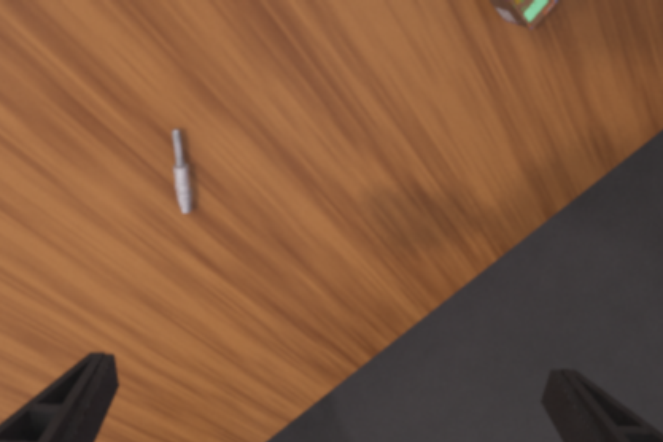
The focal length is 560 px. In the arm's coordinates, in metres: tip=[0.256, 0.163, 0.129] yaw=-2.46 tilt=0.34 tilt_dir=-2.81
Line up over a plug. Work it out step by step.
Plug: at (182, 174)
Spot straight below the gripper: (199, 118)
Gap right in the picture ≈ -0.011 m
Gap up in the picture ≈ -0.023 m
Picture right, in the arm's axes = (cos(yaw), sin(yaw)) = (cos(-2.46), sin(-2.46)) = (-0.777, -0.630)
Picture up, in the arm's axes = (-sin(yaw), cos(yaw)) = (0.630, -0.777)
Move = gap right × picture right + gap up × picture up = -0.011 × (-0.777, -0.630) + (-0.023) × (0.630, -0.777) = (-0.006, 0.025) m
Target = tip + move = (0.256, 0.163) + (-0.006, 0.025) = (0.250, 0.188) m
Distance to move = √((-0.006)² + 0.025²) = 0.026 m
Already lined up (within 0.02 m)? 0.026 ≥ 0.02, so no
